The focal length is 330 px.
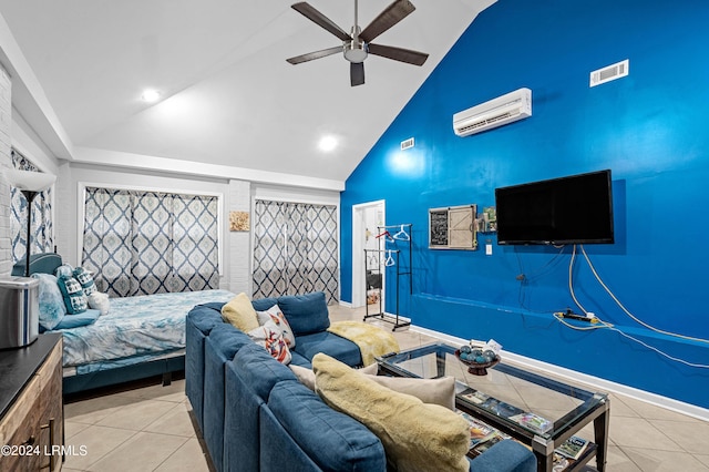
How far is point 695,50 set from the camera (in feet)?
8.98

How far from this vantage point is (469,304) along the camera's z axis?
13.8ft

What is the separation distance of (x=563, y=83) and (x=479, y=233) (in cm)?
187

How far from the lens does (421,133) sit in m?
5.11

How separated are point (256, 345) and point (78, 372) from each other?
1964 millimetres

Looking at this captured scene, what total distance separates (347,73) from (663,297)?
4268mm

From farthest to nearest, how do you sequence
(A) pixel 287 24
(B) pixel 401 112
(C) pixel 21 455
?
1. (B) pixel 401 112
2. (A) pixel 287 24
3. (C) pixel 21 455

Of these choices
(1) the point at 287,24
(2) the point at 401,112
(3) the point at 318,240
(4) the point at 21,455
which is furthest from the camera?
(3) the point at 318,240

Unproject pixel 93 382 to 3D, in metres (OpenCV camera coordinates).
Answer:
(-2.14, 1.21, 2.70)

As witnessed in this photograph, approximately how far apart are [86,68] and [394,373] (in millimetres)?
3547

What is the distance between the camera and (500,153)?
4.09 metres

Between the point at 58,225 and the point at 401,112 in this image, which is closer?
the point at 58,225

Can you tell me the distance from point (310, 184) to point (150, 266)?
3.01 m

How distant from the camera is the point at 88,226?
4523 millimetres

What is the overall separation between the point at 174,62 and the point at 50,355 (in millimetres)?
2855

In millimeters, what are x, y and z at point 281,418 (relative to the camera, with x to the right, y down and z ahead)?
(-243, 610, 1100)

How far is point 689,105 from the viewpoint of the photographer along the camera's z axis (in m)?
2.76

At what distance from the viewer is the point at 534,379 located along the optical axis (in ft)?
7.38

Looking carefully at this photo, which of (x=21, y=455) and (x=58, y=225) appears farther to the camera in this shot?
(x=58, y=225)

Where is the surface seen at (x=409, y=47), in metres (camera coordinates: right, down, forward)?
(0.75, -2.59, 4.50)

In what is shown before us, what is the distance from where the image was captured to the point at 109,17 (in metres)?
2.36

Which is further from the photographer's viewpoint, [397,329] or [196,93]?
[397,329]

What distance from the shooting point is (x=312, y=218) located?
21.5ft
